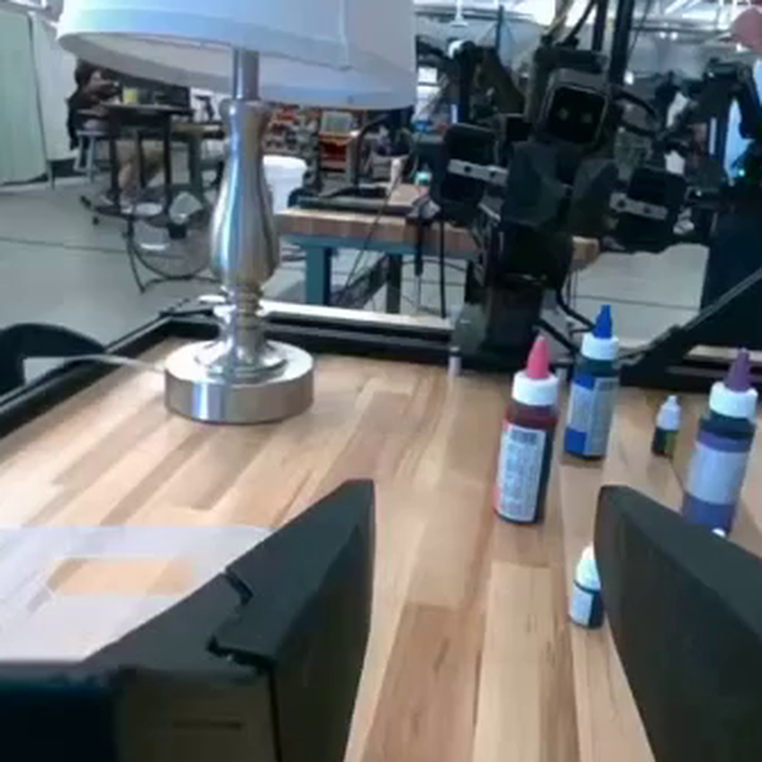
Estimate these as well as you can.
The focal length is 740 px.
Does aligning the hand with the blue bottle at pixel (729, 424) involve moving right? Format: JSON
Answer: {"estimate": true}
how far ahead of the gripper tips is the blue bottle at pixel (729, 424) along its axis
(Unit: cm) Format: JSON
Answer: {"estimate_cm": 32.4}
